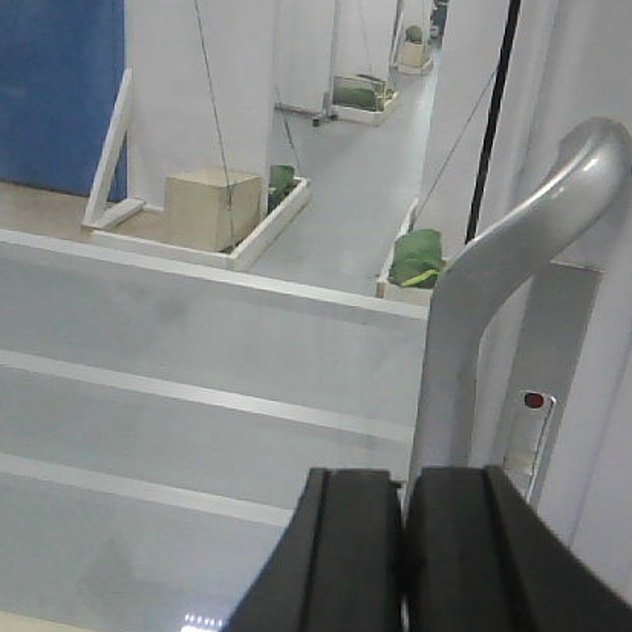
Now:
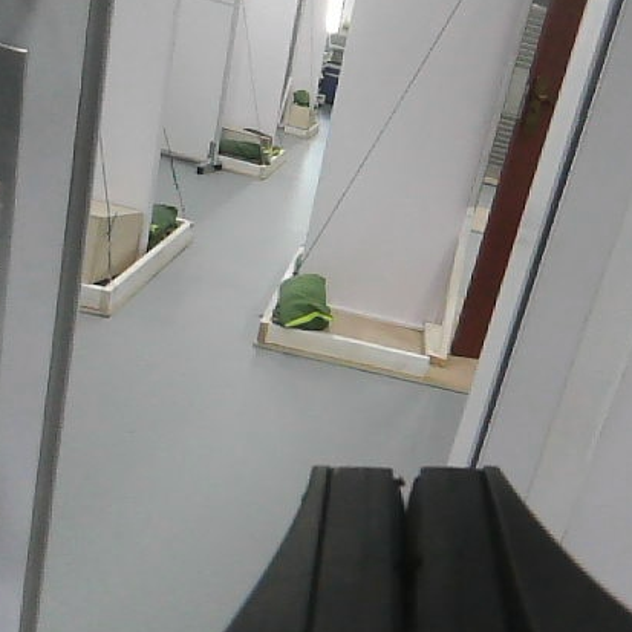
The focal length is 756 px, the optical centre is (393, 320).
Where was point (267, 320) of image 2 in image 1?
[383, 280]
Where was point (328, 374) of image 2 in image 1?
hidden
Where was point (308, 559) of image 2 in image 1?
on the gripper
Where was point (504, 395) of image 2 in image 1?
[586, 497]
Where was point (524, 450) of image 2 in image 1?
[612, 552]
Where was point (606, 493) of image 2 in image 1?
out of view
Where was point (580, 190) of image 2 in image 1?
out of view
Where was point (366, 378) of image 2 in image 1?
hidden
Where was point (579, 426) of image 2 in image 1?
out of view
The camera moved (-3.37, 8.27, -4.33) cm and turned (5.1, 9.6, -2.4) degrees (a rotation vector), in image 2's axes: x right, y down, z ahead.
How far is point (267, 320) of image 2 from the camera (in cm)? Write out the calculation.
In image 1: (383, 280)
Lens distortion: small
Without the rotation = (383, 280) rotated by (-5.1, -9.6, 2.4) degrees = (255, 344)
Parallax in y = 344 - 320 = 24 px
Pixels from centre = 344 - 320 = 24 px
Depth = (focal length * move down - pixels from centre * move ahead) / parallax = (756 * 8.27 - 24 * (-4.33)) / 24 = (6252.12 - (-103.92)) / 24 = 6356.04 / 24 = 264.8 cm
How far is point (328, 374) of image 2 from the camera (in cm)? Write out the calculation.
In image 1: hidden, so can't triangulate
Depth by eye ~ 254.7 cm
